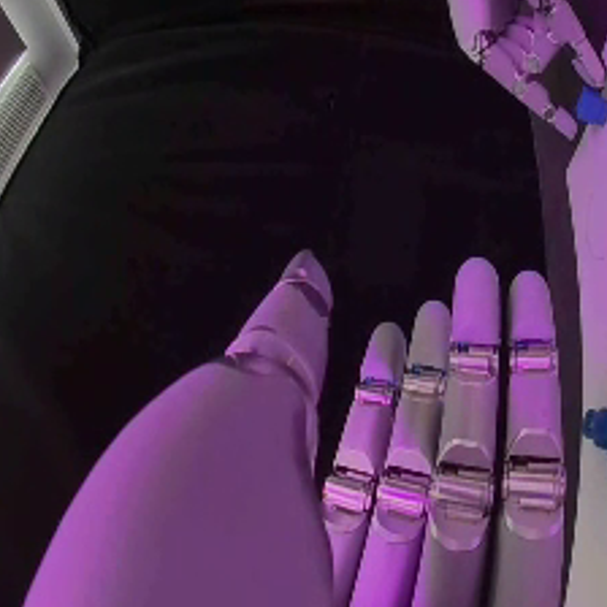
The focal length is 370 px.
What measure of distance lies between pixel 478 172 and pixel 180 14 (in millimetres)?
1088

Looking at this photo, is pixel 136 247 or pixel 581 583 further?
pixel 136 247

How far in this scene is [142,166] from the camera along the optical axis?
90.6 cm

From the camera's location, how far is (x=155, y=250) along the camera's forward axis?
777mm

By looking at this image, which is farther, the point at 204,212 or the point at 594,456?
the point at 204,212

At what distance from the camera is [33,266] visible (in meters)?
0.854

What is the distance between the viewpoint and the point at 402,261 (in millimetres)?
670

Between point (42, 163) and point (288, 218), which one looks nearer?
point (288, 218)

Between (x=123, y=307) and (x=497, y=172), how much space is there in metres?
0.821

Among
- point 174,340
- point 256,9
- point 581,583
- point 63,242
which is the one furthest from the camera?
point 256,9

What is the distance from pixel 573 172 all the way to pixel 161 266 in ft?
2.358

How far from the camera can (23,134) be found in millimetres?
1120

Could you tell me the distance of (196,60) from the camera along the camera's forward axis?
1066 millimetres

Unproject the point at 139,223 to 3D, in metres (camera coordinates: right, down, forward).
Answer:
(-0.380, -0.164, 0.822)

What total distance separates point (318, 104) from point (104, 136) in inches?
25.60

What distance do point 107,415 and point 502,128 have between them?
986mm

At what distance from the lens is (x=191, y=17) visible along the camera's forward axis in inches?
45.85

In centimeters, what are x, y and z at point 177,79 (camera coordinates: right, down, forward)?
(-36.8, -56.6, 104.7)

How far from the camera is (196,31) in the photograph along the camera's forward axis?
1.152m

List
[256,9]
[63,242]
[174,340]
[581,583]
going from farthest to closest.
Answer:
[256,9] > [63,242] > [174,340] > [581,583]

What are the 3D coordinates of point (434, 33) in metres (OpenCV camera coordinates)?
(0.371, -0.625, 0.945)

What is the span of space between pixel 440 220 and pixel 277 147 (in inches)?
14.94

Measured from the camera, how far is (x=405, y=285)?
0.649m
